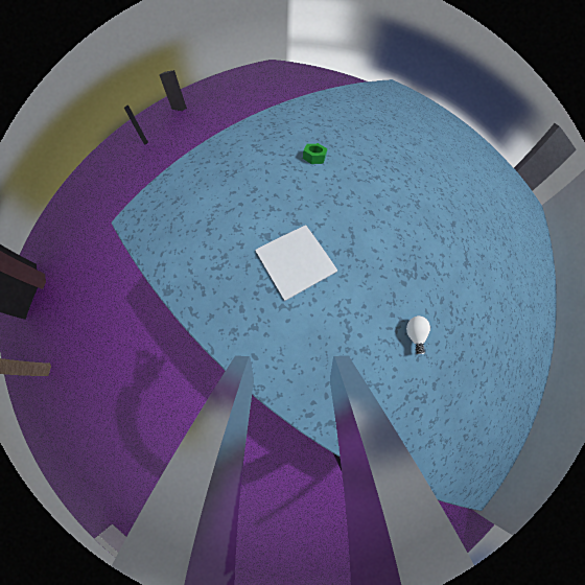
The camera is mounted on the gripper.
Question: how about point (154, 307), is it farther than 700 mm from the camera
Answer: yes

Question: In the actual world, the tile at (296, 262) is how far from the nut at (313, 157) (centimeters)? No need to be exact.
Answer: The distance is about 20 cm.

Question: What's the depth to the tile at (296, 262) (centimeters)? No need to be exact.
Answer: Roughly 25 cm from the viewpoint.

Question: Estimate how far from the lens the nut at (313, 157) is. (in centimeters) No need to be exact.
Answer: 29 cm, roughly.

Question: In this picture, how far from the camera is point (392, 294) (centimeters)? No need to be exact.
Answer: Estimated at 25 cm.

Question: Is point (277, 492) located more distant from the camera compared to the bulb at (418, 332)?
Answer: yes

